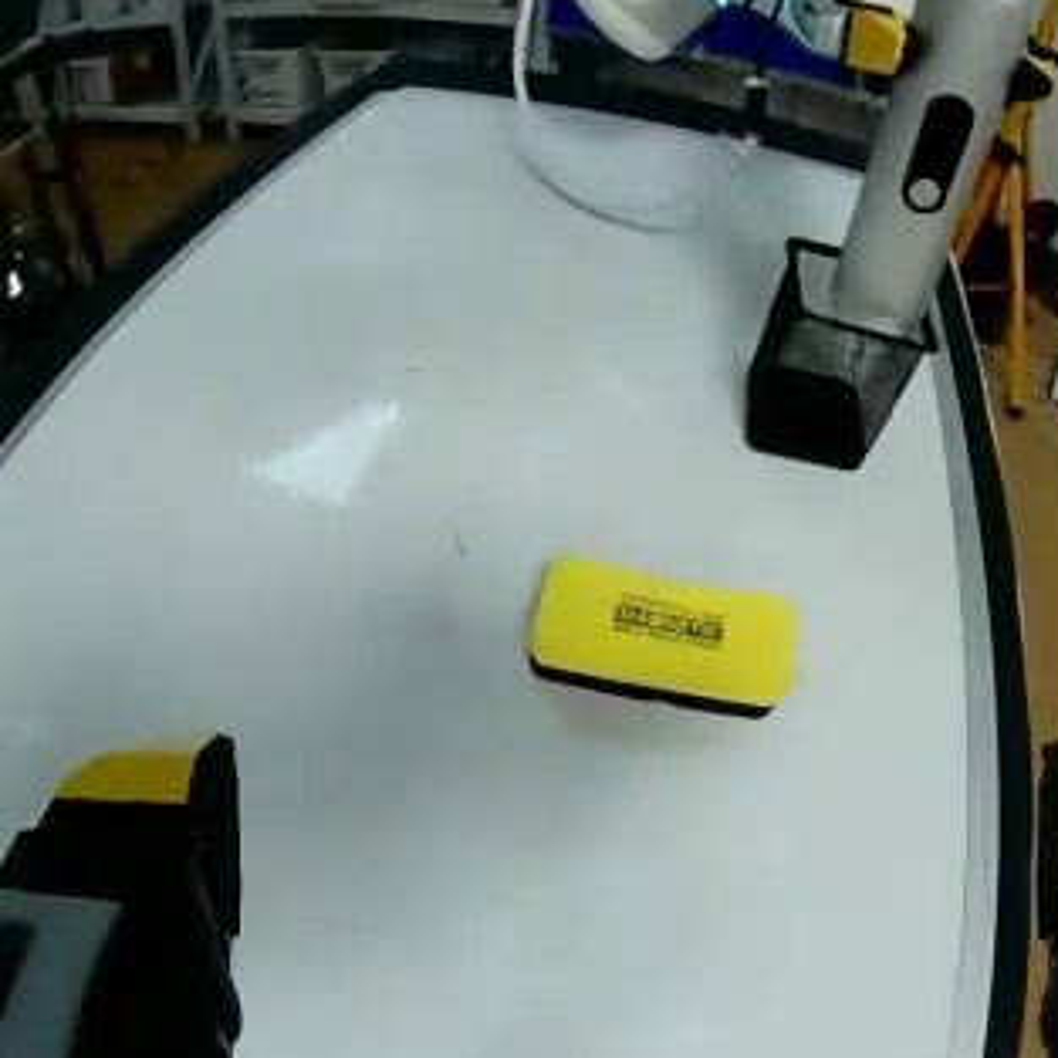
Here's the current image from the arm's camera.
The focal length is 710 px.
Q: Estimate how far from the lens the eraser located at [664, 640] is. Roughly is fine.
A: Approx. 0.28 meters.
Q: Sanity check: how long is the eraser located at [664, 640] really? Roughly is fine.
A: Approx. 0.11 meters.
